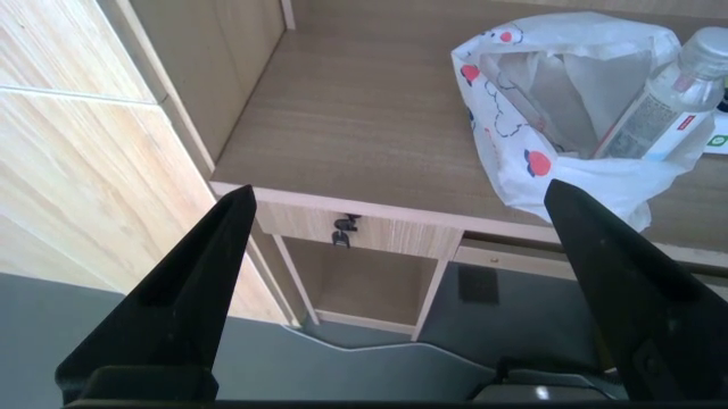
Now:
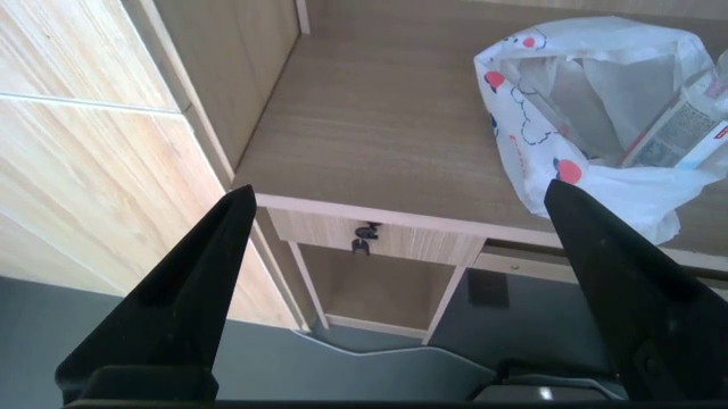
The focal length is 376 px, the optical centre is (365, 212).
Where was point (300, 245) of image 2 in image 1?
[284, 239]
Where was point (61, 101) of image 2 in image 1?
[40, 92]
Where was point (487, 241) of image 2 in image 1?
[465, 233]
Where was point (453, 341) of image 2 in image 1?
[443, 337]
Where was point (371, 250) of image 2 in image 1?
[351, 243]
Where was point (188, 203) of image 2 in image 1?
[171, 196]
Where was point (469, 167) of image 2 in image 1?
[447, 160]
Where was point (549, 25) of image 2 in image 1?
[527, 20]
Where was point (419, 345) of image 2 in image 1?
[408, 341]
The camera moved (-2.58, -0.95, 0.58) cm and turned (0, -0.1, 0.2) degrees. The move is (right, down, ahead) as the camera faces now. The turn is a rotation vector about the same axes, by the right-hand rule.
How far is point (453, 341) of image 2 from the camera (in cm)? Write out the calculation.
In image 1: (443, 337)
Lens distortion: small
Corrected for the turn = (443, 337) rotated by (0, 0.1, -0.2) degrees = (444, 337)
Shift in x = 444 − 453 = -9 px, too small to triangulate
Depth by eye ≈ 104.9 cm
